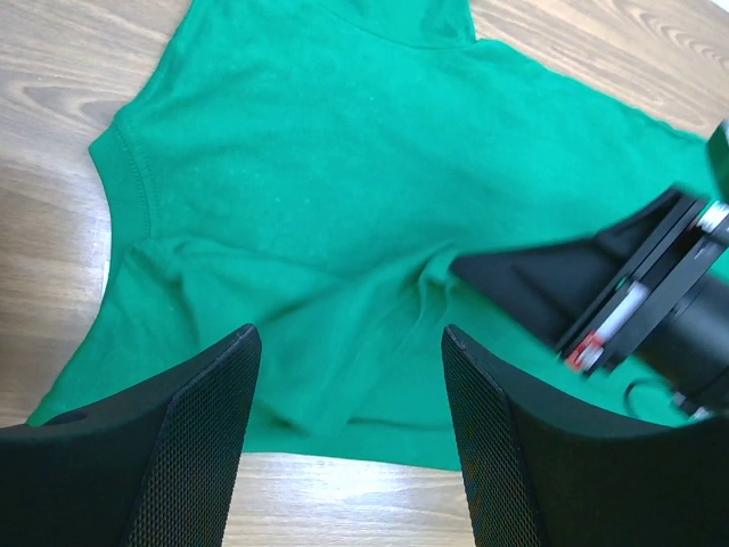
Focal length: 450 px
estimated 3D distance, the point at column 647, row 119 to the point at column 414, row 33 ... 0.244 meters
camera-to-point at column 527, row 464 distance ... 0.071 meters
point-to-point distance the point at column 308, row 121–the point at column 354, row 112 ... 0.035 meters
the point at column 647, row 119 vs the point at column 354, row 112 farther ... the point at column 647, row 119
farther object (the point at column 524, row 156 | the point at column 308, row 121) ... the point at column 524, row 156
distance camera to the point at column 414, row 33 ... 0.330 meters
